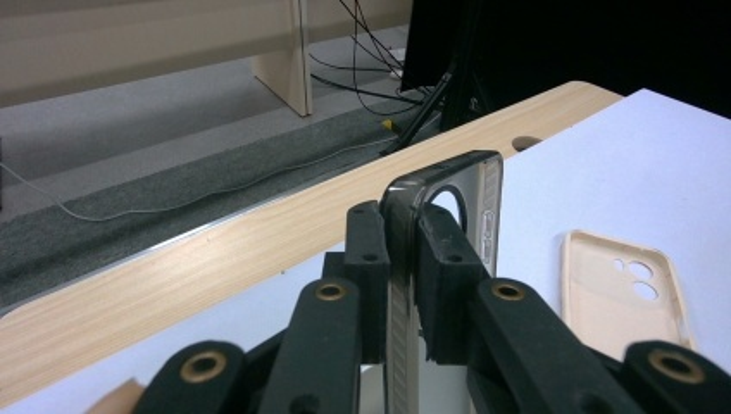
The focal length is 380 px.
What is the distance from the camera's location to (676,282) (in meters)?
0.29

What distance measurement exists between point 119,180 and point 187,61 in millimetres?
517

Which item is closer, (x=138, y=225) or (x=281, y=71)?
(x=138, y=225)

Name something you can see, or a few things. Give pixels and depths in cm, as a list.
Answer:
- grey phone case (478, 207): 14.5 cm

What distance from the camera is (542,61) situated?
121.8cm

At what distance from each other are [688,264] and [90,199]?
162.6cm

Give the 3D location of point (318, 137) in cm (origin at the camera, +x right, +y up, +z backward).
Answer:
(-20.7, 31.0, -165.5)

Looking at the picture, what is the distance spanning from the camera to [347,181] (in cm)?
41.2

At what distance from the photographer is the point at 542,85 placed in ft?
4.12

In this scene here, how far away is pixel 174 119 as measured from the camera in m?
1.73

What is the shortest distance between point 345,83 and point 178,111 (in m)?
0.85

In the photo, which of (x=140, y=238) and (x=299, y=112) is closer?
(x=140, y=238)

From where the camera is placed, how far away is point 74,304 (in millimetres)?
292

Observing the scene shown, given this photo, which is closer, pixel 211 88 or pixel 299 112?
pixel 299 112

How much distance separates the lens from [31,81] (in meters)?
1.14

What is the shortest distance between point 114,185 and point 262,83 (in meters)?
0.94

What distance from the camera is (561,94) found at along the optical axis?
58.2cm

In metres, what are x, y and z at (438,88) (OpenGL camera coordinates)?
(0.295, 0.474, -1.496)
